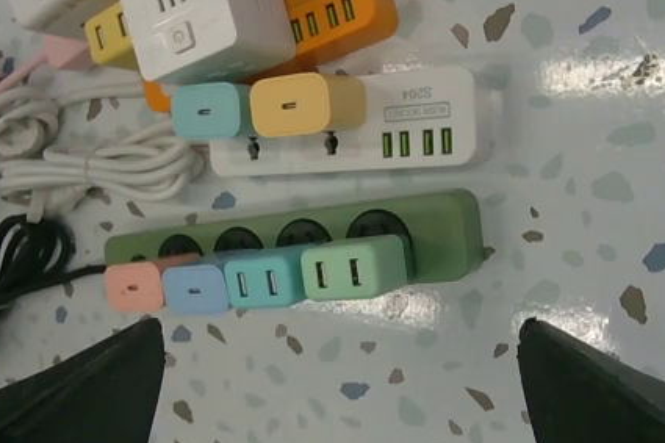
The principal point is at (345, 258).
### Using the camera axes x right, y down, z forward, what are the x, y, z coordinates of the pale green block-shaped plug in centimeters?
(0.5, 0.4, 28.0)

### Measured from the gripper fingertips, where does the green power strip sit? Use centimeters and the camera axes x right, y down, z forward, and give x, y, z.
(5.0, -3.6, 15.9)

